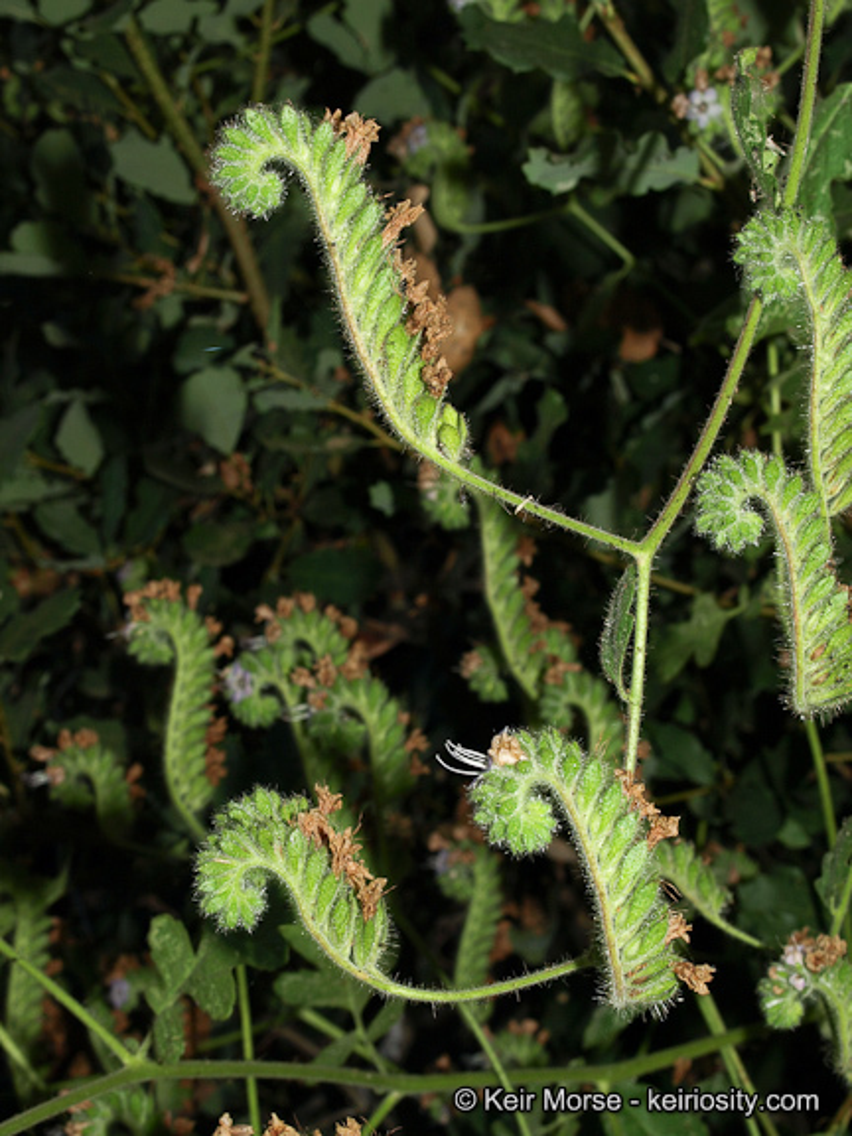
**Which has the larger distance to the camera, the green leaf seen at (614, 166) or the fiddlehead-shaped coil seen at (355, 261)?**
The green leaf

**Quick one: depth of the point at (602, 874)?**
0.182 m

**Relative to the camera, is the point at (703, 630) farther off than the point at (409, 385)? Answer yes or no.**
Yes

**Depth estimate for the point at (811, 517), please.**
0.191 m

